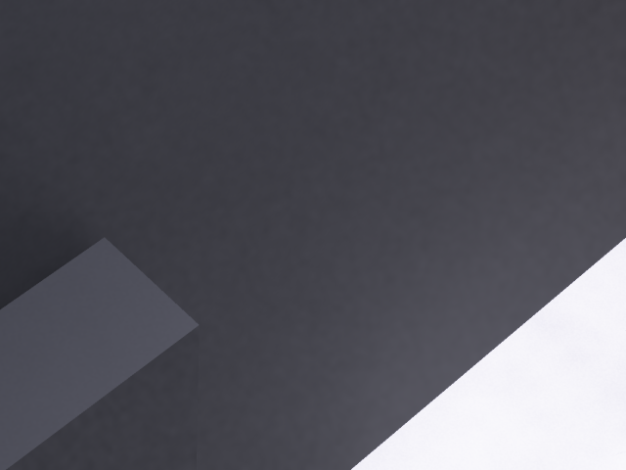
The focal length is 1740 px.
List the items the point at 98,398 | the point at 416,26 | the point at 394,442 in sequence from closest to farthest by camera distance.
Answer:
the point at 98,398
the point at 416,26
the point at 394,442

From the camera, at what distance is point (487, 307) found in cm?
49.9

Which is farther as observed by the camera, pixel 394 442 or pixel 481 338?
pixel 394 442

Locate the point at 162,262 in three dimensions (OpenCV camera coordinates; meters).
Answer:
(-0.029, 0.005, 0.335)

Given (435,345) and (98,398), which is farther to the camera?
(435,345)

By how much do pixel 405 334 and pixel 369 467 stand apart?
151mm

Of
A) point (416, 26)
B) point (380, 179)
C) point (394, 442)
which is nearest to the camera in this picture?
point (416, 26)

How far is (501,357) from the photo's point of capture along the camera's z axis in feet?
2.079

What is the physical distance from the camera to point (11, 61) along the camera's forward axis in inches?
10.19

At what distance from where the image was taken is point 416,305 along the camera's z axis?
1.491ft

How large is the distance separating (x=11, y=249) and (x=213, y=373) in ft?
0.336

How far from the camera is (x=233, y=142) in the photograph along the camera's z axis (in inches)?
12.80

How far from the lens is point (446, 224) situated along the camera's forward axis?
0.433 metres

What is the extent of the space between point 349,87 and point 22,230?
0.084 meters

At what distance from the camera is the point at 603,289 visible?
655 mm

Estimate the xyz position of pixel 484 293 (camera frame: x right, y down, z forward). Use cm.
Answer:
(4.8, 1.6, 48.9)

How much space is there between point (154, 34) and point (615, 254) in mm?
410

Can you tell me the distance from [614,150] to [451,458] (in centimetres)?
15.8

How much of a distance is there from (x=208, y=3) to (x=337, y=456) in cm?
22.2

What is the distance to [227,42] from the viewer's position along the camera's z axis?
301mm

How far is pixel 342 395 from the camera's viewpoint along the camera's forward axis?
0.456 meters

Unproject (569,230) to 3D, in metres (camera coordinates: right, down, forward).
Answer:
(0.075, -0.001, 0.510)
